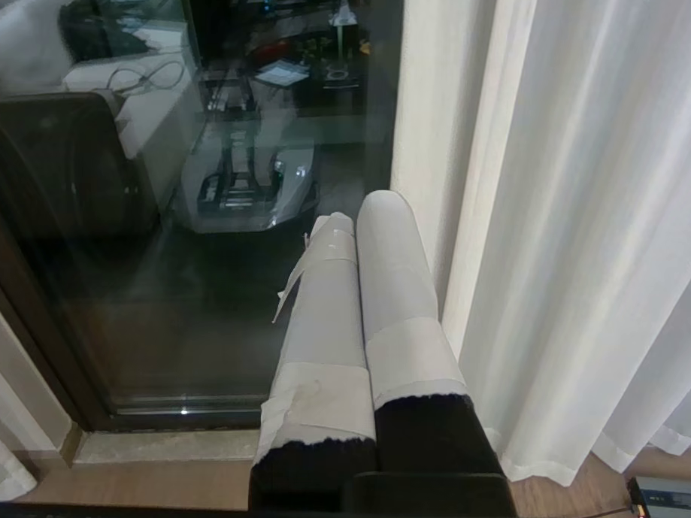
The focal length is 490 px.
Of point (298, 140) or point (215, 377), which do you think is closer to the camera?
point (298, 140)

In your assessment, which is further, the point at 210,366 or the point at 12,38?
the point at 210,366

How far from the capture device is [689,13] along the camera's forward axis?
1.761ft

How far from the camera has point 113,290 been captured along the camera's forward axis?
99.8cm

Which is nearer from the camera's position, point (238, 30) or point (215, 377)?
point (238, 30)

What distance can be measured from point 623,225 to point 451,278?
0.251 metres

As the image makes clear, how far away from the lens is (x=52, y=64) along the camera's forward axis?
69.8cm

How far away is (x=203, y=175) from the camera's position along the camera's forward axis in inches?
32.91

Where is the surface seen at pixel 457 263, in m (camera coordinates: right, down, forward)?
(0.151, 0.006, 0.664)

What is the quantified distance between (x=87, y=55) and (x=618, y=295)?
882 millimetres

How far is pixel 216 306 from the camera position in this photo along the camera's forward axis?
1.044 meters

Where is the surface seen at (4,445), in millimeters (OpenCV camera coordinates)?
(-798, 438, 1077)

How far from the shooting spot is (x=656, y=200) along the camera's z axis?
2.166 feet

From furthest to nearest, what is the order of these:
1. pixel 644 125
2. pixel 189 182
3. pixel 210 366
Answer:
pixel 210 366, pixel 189 182, pixel 644 125

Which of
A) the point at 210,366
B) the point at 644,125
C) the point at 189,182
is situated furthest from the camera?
the point at 210,366

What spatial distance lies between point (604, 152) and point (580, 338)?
0.316 metres

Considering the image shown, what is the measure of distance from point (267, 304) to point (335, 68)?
527 millimetres

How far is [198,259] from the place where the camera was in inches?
37.68

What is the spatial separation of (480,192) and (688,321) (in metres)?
0.547

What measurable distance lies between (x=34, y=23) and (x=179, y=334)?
26.69 inches

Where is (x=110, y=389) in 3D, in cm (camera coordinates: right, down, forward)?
(-60.3, 33.4, 120.4)

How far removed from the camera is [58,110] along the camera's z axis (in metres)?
0.745

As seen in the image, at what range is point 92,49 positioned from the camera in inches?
27.18
